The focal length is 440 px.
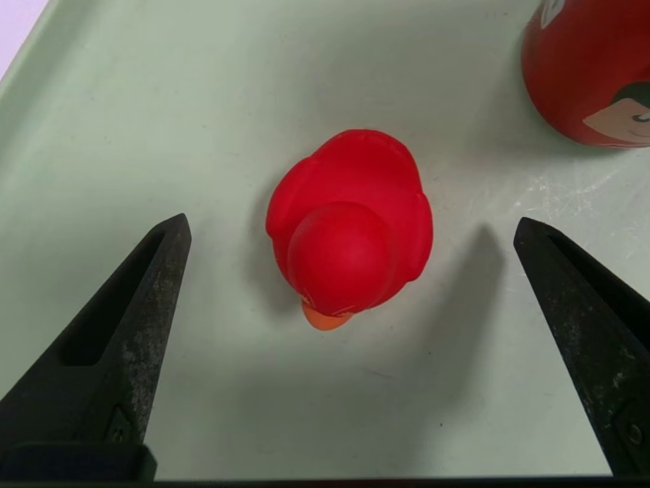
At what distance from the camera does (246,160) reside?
139 millimetres

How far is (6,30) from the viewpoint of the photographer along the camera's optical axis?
0.144 m

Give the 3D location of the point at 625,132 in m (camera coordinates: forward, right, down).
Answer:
(0.114, 0.078, -0.029)

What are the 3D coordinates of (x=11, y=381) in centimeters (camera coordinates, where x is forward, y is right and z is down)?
(14.1, -10.4, 4.6)

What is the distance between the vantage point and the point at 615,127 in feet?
0.370

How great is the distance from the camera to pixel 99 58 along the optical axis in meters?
0.140

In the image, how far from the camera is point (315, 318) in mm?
109

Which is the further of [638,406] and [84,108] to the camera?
[84,108]

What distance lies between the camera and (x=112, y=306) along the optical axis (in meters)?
0.087

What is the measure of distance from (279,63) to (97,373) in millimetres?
107

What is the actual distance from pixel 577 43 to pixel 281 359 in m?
0.118

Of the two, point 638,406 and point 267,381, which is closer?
point 638,406

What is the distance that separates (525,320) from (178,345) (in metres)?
0.111

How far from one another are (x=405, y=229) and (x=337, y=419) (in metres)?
0.067

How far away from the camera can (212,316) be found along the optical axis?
0.140m

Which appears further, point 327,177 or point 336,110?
point 336,110

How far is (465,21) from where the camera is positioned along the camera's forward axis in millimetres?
137

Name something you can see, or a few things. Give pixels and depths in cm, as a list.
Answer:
- red rubber duck [354,220]: 9.9 cm
